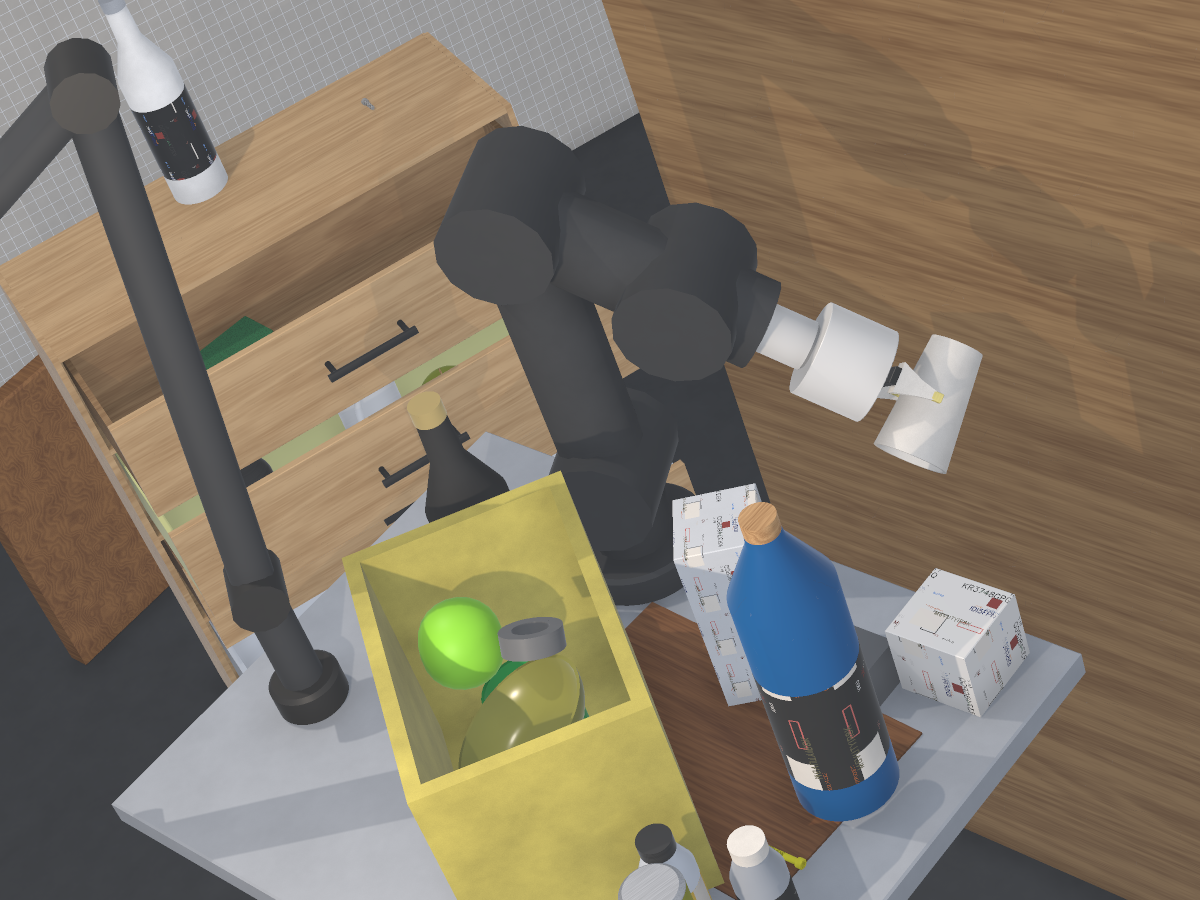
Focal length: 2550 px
Say whether the cup near (927, 419) is located less than 100cm from the camera that shot this. Answer in JSON.
Answer: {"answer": false}
Which is the more distant of point (924, 888) and the bottle near (810, 671)? Answer in JSON.
Answer: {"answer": "point (924, 888)"}
The cup near (927, 419) is how far from the bottle near (810, 671), in centimeters? Round it. Answer in JSON.
Answer: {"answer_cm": 28}
Give me the depth of point (514, 361). Answer in centimeters. Round it. Answer in JSON.
Answer: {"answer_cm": 323}
Is point (794, 768) less than 100cm from the camera? Answer in JSON.
Answer: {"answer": false}
At what distance from the camera does point (839, 789) appear, in centimeters? Round it. Answer in JSON.
Answer: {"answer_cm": 206}
From the camera's point of view, which is nearer: point (200, 443) or point (60, 159)? Answer in JSON.
Answer: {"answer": "point (200, 443)"}
